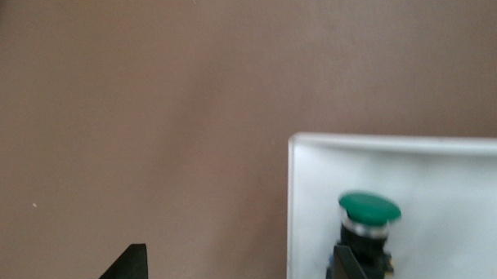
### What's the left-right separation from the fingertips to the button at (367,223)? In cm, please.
Best guess: 7.9 centimetres to the right.

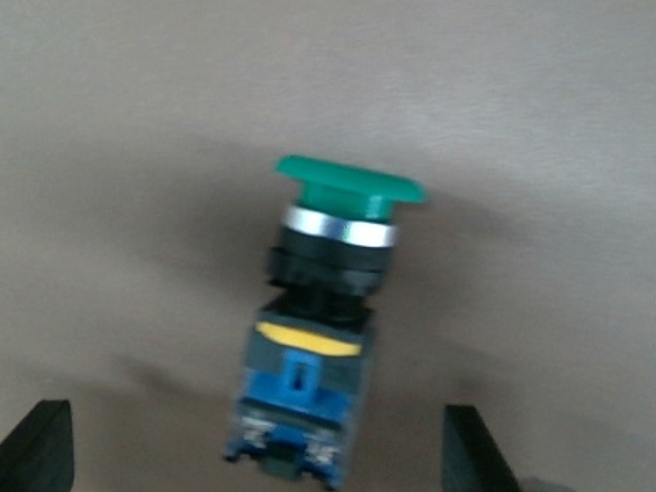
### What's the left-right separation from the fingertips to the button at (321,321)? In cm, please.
Best guess: 1.5 centimetres to the right.

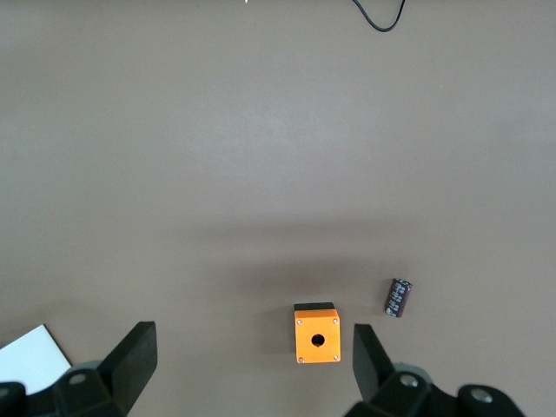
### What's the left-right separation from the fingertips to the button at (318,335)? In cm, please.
Best guess: 7.9 centimetres to the right.

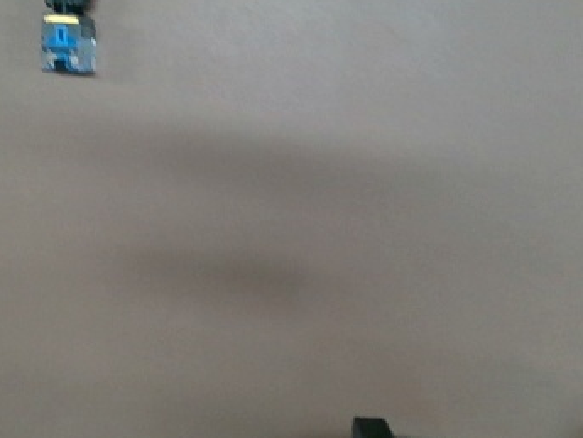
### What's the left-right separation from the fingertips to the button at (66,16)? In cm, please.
Best guess: 8.5 centimetres to the left.

